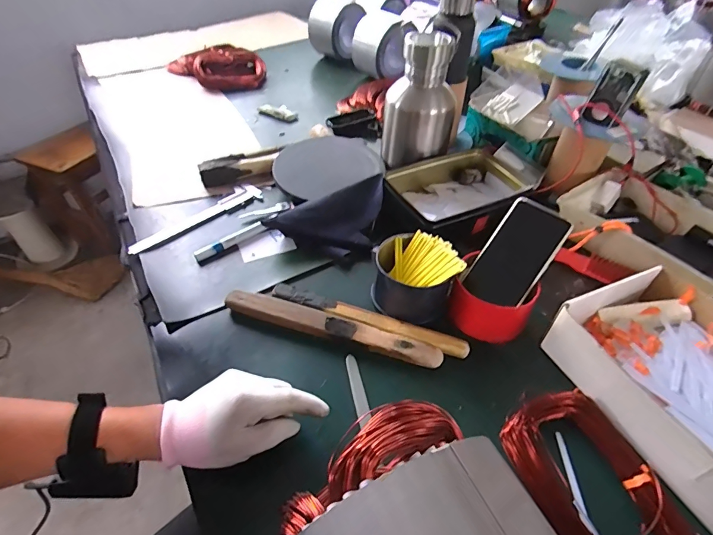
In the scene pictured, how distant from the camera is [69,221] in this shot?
161.2 centimetres

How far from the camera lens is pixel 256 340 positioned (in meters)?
0.501

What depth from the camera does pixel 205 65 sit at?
108.1cm

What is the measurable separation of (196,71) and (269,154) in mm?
543

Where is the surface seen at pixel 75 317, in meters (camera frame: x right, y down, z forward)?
(-1.012, 0.181, 1.443)

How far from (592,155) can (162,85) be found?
1.069 metres

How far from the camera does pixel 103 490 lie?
0.392m

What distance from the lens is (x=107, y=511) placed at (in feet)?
3.394

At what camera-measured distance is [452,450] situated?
8.62 inches

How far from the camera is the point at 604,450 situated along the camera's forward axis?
0.409 meters

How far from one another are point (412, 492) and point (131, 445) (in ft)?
0.972

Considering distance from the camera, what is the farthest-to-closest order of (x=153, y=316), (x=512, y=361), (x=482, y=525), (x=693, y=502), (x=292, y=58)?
(x=292, y=58), (x=153, y=316), (x=512, y=361), (x=693, y=502), (x=482, y=525)

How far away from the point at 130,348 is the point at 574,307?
1.571 m

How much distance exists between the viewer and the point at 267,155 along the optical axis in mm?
746

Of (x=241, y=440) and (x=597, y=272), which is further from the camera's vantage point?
(x=597, y=272)

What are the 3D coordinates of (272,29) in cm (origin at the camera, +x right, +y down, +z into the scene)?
(-30.5, -86.9, 145.2)

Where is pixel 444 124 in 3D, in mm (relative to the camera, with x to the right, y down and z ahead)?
(153, -247, 685)

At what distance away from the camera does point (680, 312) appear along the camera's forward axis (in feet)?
1.590

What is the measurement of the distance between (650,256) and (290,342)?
1.676 feet

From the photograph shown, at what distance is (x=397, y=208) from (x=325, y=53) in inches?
35.23

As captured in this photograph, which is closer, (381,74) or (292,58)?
(381,74)

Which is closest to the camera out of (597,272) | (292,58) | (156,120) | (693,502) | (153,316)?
(693,502)

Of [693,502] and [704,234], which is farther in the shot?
[704,234]
